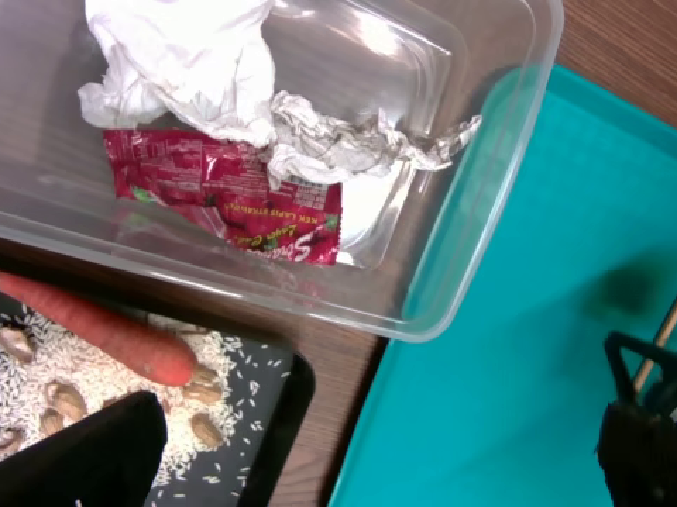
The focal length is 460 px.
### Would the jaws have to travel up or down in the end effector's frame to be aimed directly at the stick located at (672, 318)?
down

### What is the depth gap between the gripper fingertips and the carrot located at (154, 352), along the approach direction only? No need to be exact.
15 cm

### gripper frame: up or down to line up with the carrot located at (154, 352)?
down

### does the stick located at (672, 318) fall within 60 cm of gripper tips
yes

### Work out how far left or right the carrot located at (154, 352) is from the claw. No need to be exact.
13 cm left

